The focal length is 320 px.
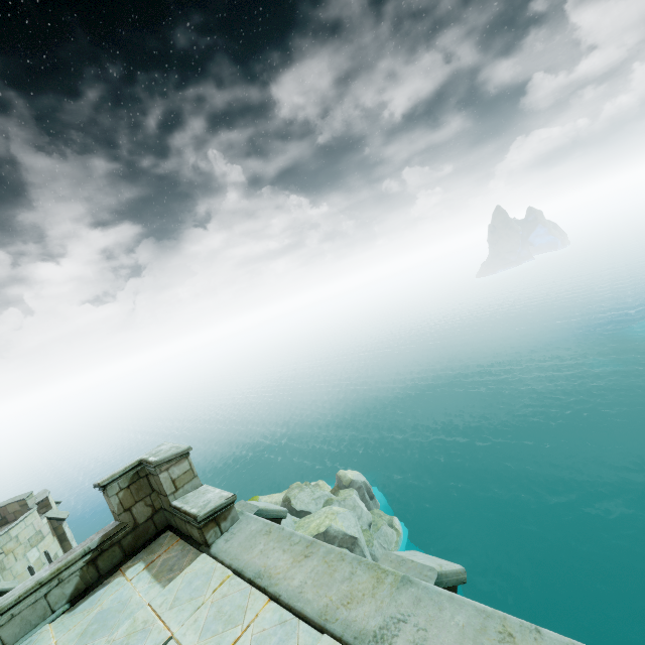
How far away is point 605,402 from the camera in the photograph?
49219 mm

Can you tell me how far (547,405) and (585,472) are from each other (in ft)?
37.4

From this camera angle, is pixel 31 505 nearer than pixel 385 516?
Yes

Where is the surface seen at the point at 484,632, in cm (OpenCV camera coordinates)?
(131, 251, 261)

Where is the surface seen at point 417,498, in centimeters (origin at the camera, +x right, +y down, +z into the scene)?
(1247, 2302, 4222)

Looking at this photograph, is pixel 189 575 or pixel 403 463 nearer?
pixel 189 575

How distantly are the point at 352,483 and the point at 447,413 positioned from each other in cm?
3874

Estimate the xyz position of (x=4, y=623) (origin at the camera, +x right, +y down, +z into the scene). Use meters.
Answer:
(-4.31, 4.08, 4.38)

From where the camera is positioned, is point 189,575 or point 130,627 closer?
point 130,627

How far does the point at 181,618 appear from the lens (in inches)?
152

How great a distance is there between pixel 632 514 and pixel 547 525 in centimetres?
1069

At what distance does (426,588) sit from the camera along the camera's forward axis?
123 inches

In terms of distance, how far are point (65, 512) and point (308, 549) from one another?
24825 millimetres

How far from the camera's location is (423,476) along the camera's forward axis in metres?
45.8

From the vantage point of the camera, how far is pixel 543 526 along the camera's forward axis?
38.3m

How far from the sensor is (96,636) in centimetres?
408

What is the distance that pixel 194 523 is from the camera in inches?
194

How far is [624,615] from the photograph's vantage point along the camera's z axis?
30406 millimetres

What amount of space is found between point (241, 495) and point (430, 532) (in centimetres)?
3699

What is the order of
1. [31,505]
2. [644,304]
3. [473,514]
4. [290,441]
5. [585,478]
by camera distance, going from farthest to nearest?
[644,304]
[290,441]
[585,478]
[473,514]
[31,505]

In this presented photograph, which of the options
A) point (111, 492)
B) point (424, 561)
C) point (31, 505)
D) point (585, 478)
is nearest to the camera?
point (424, 561)

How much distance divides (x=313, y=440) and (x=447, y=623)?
7416 centimetres

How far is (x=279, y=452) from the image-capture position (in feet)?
227
